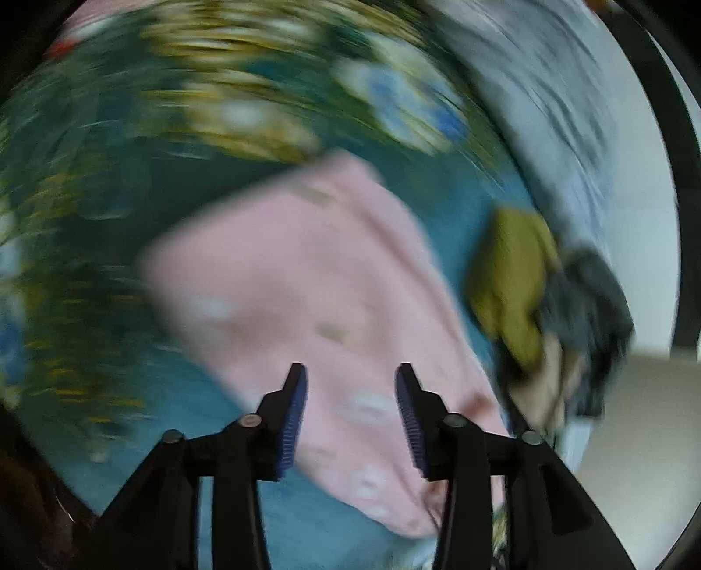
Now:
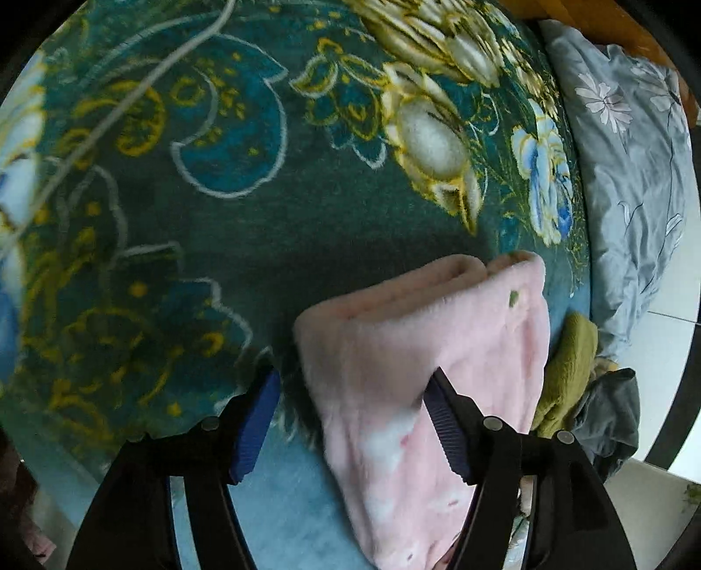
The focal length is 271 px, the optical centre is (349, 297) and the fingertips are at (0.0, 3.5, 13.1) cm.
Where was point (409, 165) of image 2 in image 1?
[222, 141]
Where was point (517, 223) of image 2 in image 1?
[371, 145]
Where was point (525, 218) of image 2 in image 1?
[385, 138]
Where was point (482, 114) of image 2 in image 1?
[305, 73]
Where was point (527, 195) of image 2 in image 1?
[381, 117]
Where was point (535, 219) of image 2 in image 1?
[402, 136]
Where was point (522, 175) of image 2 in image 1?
[367, 102]
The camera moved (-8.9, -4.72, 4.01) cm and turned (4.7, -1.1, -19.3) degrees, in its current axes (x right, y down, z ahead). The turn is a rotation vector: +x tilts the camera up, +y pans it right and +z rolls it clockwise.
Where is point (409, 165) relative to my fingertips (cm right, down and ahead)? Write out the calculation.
Same point in image 1: (222, 141)
Lens distortion: too large to triangulate
Depth ≈ 14.9 cm
Right of the camera ≈ 3.7 cm
Down from the camera ≈ -8.1 cm
From the fingertips = (right, down, depth) − fingertips = (3.7, -8.1, 14.9) − (0.0, 3.5, 13.1) = (3.7, -11.6, 1.8) cm
Between the fingers? no
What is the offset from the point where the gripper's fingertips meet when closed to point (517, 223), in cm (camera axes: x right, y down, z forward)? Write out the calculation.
Same point in image 1: (371, 145)
Lens distortion: too large to triangulate
Depth ≈ 21.9 cm
Right of the camera ≈ 16.3 cm
Down from the camera ≈ -7.2 cm
From the fingertips = (right, down, depth) − fingertips = (16.3, -7.2, 21.9) − (0.0, 3.5, 13.1) = (16.3, -10.7, 8.8) cm
Between the fingers? no
